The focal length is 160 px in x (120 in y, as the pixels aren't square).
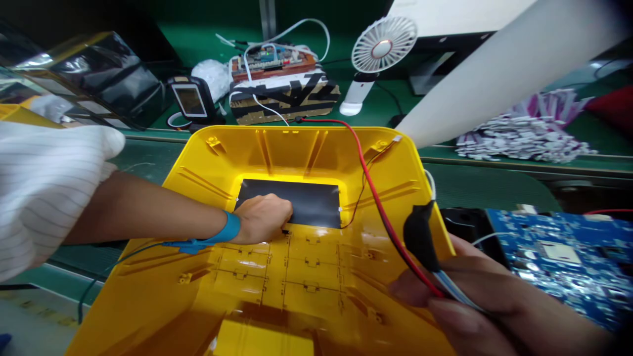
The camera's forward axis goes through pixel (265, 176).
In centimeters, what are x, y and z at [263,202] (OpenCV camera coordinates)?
(-0.2, 4.6, 20.7)

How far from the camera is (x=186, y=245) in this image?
5.82 inches

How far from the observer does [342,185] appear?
302 mm

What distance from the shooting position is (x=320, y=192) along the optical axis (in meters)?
0.604

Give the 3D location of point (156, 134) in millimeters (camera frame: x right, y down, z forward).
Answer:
(-315, -162, 450)

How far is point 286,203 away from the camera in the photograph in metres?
0.211

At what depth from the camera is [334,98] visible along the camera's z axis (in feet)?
1.147

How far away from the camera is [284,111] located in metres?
0.378

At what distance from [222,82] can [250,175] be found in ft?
1.283

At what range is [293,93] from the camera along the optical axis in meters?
0.329

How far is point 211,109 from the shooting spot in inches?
14.93

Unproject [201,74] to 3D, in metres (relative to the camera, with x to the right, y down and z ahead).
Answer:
(-0.179, -0.380, 0.435)

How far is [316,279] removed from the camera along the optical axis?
23.4 cm
